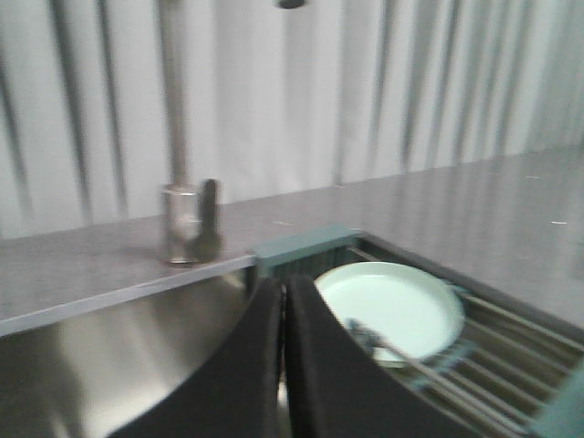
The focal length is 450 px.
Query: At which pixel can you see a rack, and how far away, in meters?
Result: x=306, y=245, 0.62 m
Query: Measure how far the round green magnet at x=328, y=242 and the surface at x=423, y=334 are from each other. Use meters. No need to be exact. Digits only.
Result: not in view
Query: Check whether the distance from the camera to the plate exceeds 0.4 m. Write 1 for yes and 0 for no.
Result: 1
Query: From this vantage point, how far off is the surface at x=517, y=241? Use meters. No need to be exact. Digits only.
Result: 0.71
